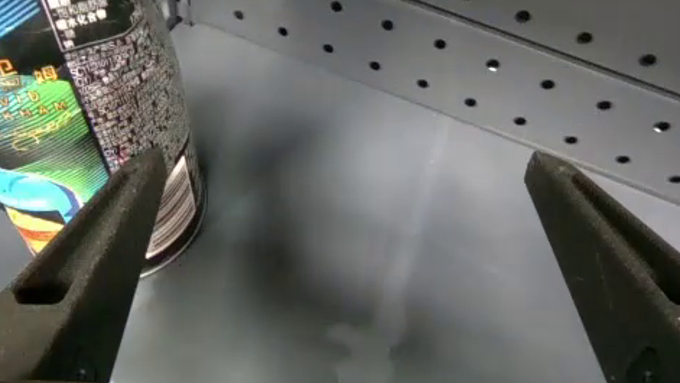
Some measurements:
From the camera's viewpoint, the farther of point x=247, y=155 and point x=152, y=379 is point x=247, y=155.
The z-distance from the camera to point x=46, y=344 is 6.6 centimetres.
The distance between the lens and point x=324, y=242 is 19.8 centimetres.
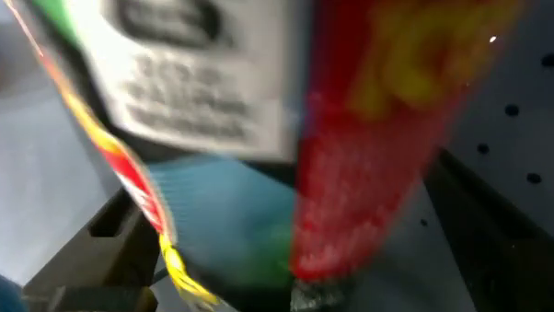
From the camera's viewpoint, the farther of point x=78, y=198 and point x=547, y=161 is point x=78, y=198.
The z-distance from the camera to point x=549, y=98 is 11.8 centimetres.
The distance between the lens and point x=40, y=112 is 30.5 centimetres.
